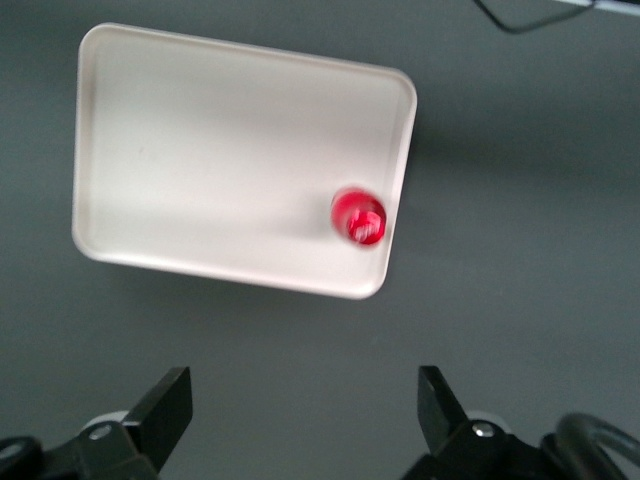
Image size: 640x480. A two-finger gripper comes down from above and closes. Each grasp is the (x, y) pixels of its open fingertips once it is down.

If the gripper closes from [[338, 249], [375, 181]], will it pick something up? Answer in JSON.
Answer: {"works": true}

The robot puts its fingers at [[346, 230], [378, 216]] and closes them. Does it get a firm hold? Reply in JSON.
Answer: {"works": false, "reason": "too_narrow"}

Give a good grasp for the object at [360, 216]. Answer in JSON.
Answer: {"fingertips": [[333, 241], [384, 190]]}

